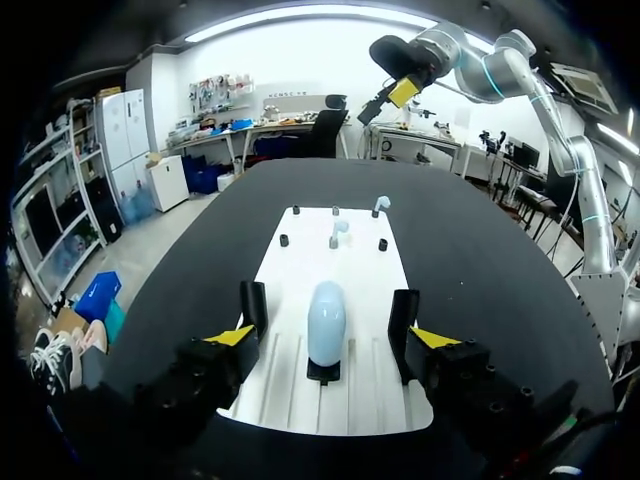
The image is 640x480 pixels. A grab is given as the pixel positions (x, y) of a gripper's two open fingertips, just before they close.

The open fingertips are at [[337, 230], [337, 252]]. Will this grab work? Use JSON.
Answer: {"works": true}

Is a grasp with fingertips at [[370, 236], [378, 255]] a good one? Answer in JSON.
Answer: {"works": false, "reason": "misses"}

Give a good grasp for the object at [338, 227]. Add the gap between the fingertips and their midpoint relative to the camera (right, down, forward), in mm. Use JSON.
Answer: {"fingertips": [[318, 237], [359, 245]], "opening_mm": 51, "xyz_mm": [4, -12, 251]}

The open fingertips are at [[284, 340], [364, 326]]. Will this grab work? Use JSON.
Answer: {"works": true}

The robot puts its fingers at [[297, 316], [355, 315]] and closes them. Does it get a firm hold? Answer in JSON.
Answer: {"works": true}

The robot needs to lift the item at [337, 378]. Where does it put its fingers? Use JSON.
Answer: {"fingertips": [[293, 333], [358, 337]]}

